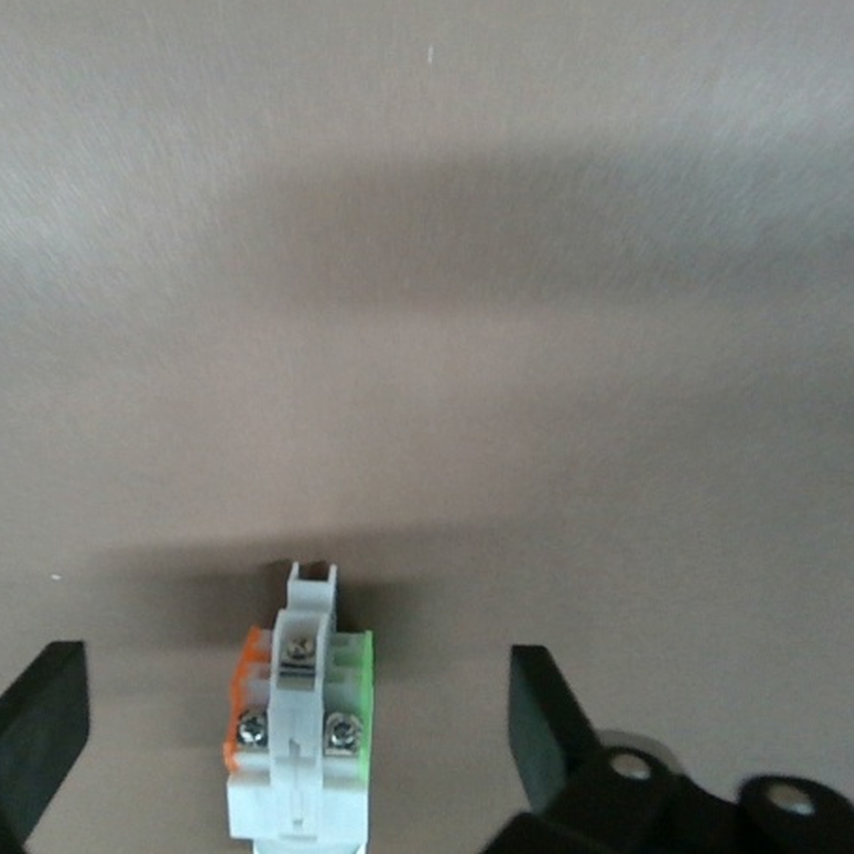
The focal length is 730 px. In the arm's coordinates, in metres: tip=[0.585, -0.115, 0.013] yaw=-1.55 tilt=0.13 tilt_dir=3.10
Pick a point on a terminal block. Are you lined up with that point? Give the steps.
Terminal block: at (297, 723)
Going straight down, the gripper lands at: (298, 686)
Gap right in the image ≈ 0.001 m
Gap up in the image ≈ 0.003 m
Image right, in the arm's axes = (cos(yaw), sin(yaw)) = (cos(-1.55), sin(-1.55)) = (0.021, -1.000)
Image up, in the arm's axes = (-sin(yaw), cos(yaw)) = (1.000, 0.021)
Move = gap right × image right + gap up × image up = 0.001 × (0.021, -1.000) + 0.003 × (1.000, 0.021) = (0.003, -0.001) m
Goal = tip + move = (0.585, -0.115) + (0.003, -0.001) = (0.588, -0.116) m
Length of the move = √(0.003² + (-0.001)²) = 0.003 m
Lined up (within 0.02 m)? 0.003 < 0.02, so yes
